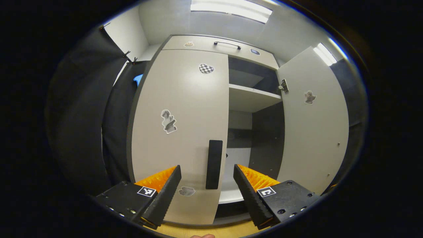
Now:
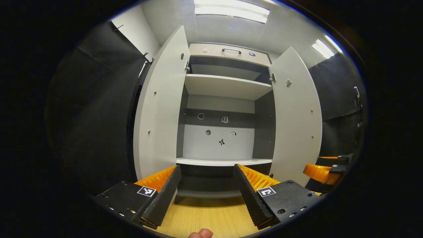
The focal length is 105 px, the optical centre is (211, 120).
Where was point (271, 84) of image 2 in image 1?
[280, 95]
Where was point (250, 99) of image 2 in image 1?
[246, 111]
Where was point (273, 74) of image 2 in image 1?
[283, 81]
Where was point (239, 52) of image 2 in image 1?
[238, 47]
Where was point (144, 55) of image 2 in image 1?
[125, 53]
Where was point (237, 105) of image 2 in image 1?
[230, 119]
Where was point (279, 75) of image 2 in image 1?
[292, 83]
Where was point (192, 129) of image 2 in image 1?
hidden
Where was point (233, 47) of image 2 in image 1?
[229, 41]
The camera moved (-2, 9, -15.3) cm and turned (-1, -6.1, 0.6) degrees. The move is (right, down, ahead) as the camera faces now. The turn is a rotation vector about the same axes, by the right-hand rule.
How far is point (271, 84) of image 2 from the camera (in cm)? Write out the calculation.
In image 1: (280, 95)
Lens distortion: too large to triangulate
Estimated depth: about 44.7 cm
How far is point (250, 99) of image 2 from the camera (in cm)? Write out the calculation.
In image 1: (246, 111)
Lens distortion: too large to triangulate
Estimated depth: about 66.2 cm
